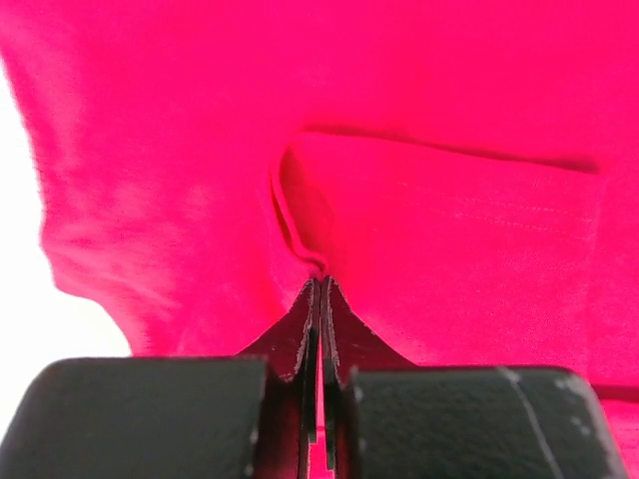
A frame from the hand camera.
When you look at this photo, can you tell me which of the two, the point at (x=1, y=313) or the point at (x=144, y=79), is positioned farther away from the camera that took it? Answer: the point at (x=1, y=313)
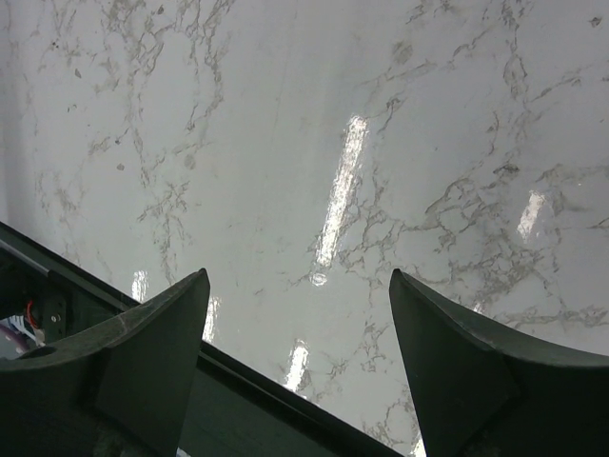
When you look at this photo, can you tell me which of the two, the point at (x=142, y=205) or the point at (x=369, y=16), is positioned farther away from the camera that took it? Answer: the point at (x=142, y=205)
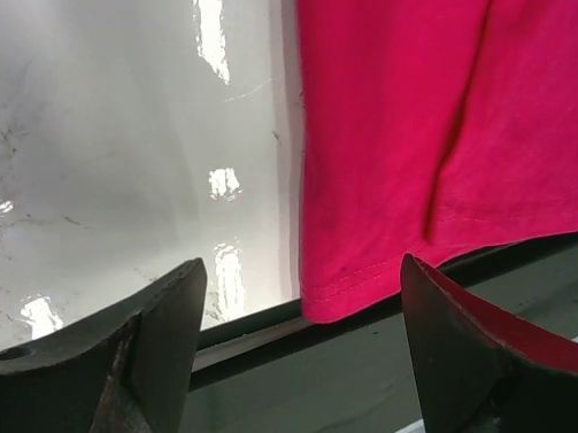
When you look at this photo, can you tell me which of the two, the point at (x=433, y=273) or the point at (x=334, y=221), is positioned farther away from the camera that took it? Answer: the point at (x=334, y=221)
